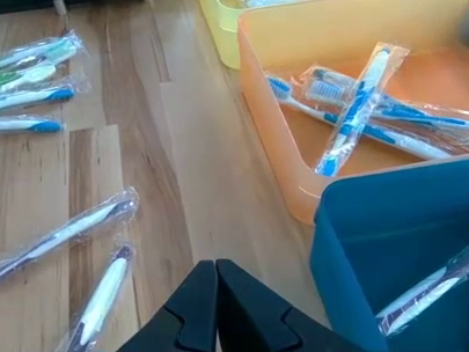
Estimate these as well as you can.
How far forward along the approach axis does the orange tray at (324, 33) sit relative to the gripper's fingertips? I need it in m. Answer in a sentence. For the fingertips to be even with the orange tray at (324, 33), the arm must advance 0.280m.
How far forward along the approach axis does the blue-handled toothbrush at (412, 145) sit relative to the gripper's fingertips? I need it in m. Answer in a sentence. For the fingertips to be even with the blue-handled toothbrush at (412, 145), the arm must advance 0.199m.
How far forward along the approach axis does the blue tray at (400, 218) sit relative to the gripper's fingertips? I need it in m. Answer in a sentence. For the fingertips to be even with the blue tray at (400, 218), the arm must advance 0.138m.
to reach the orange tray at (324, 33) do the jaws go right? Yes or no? Yes.
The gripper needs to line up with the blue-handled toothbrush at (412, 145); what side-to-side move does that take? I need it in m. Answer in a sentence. With respect to the gripper tips, the lateral displacement of the blue-handled toothbrush at (412, 145) is 0.170m to the right.
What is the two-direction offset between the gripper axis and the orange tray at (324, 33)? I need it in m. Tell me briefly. Shift 0.117m to the right and 0.086m up.
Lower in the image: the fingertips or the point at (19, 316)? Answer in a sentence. The point at (19, 316) is lower in the image.
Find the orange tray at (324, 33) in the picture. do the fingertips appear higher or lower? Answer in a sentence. The fingertips are lower in the picture.
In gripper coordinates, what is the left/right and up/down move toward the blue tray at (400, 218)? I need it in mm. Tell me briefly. Move the gripper 135mm to the right and 39mm down.
